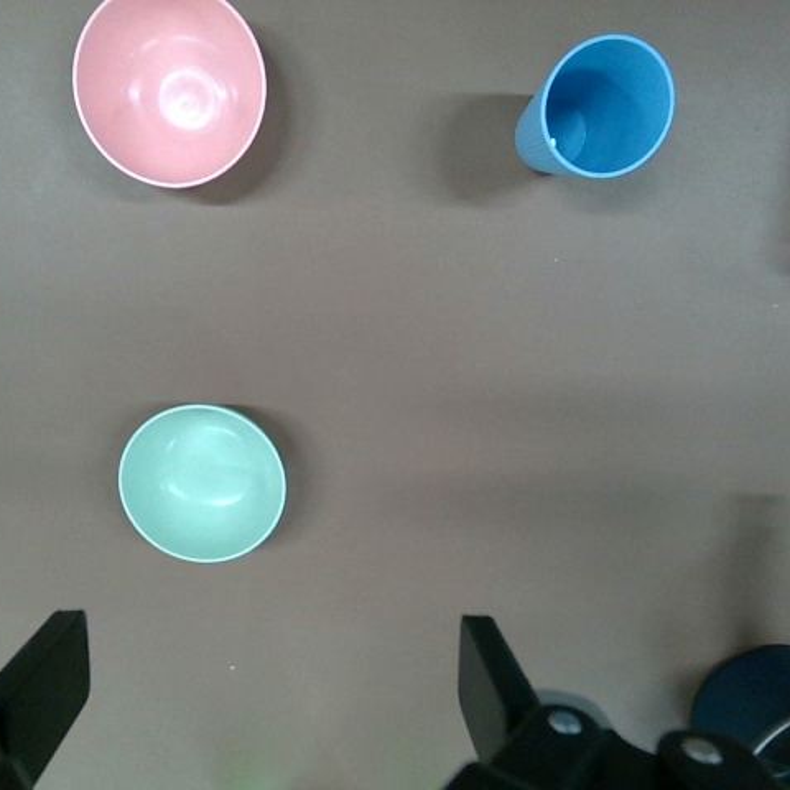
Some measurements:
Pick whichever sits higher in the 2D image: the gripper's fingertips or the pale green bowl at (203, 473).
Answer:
the pale green bowl at (203, 473)
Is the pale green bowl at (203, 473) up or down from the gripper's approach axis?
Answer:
down
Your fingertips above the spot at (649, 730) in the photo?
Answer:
yes
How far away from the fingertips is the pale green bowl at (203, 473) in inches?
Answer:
16.1
